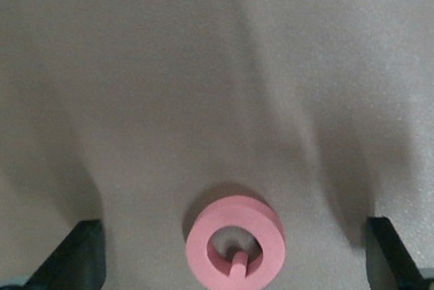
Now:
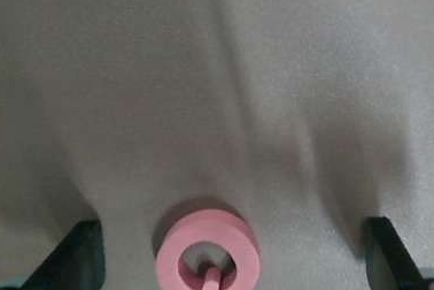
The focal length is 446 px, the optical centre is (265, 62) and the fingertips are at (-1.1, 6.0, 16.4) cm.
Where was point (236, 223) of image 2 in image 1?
[262, 209]
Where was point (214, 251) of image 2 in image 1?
[241, 235]
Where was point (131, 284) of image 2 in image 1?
[163, 267]
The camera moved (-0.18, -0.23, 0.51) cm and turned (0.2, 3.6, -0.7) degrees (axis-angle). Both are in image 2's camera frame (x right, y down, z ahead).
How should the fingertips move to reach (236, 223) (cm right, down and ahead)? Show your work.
Match in image 1: (262, 209)
Lens distortion: small
Corrected for the turn = (262, 209) rotated by (-0.2, -3.6, 0.7) degrees = (232, 211)
Disparity in y = 211 - 223 = -12 px
Pixels from centre = 211 - 62 = 149 px
Depth = (focal length * move down - pixels from centre * move ahead) / disparity = (446 * (-0.23) - 149 * 0.51) / (-12) = (-102.58 - 75.99) / (-12) = -178.57 / (-12) = 14.9 cm
Right of the camera = (x - centre x) * depth / focal length = (236 - 265) * 14.9 / 446 = -1.0 cm
Down from the camera = (y - centre y) * depth / focal length = (223 - 62) * 14.9 / 446 = 5.4 cm
From the fingertips = (right, down, depth) - fingertips = (-1.0, 5.4, 14.9) - (-1.1, 6.0, 16.4) = (0.1, -0.6, -1.5) cm
Between the fingers? yes
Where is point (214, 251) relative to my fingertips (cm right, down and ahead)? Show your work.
Match in image 1: (241, 235)
Lens distortion: small
Corrected for the turn = (241, 235) rotated by (-0.2, -3.6, 0.7) degrees = (211, 237)
Disparity in y = 237 - 251 = -14 px
Pixels from centre = 237 - 62 = 175 px
Depth = (focal length * move down - pixels from centre * move ahead) / disparity = (446 * (-0.23) - 175 * 0.51) / (-14) = (-102.58 - 89.25) / (-14) = -191.83 / (-14) = 13.7 cm
Right of the camera = (x - centre x) * depth / focal length = (214 - 265) * 13.7 / 446 = -1.6 cm
Down from the camera = (y - centre y) * depth / focal length = (251 - 62) * 13.7 / 446 = 5.8 cm
From the fingertips = (right, down, depth) - fingertips = (-1.6, 5.8, 13.7) - (-1.1, 6.0, 16.4) = (-0.5, -0.2, -2.7) cm
Between the fingers? maybe
